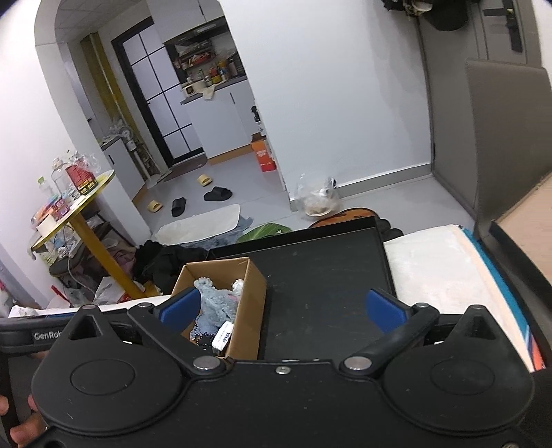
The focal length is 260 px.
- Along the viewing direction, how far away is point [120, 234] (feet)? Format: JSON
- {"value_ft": 4.7}
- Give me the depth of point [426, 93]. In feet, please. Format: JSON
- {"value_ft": 3.5}
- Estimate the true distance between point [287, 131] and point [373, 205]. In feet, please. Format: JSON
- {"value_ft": 1.9}
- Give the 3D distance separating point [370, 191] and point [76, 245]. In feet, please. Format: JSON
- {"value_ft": 5.5}
